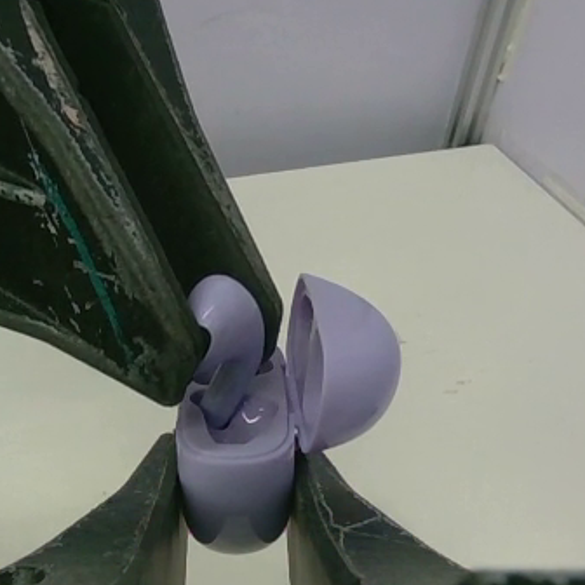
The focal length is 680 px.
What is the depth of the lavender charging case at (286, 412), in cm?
12.7
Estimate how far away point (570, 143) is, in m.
0.693
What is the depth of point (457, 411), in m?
0.507
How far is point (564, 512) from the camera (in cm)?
45.0
